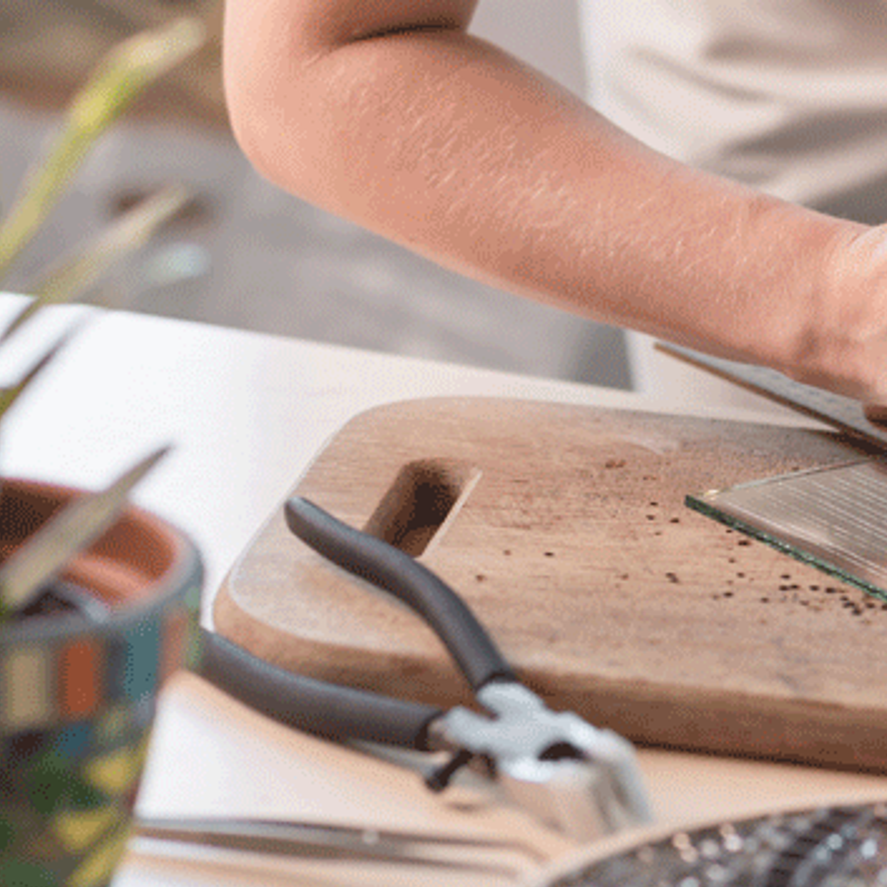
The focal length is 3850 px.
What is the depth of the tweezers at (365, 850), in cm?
96.9
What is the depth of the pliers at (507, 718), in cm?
100.4
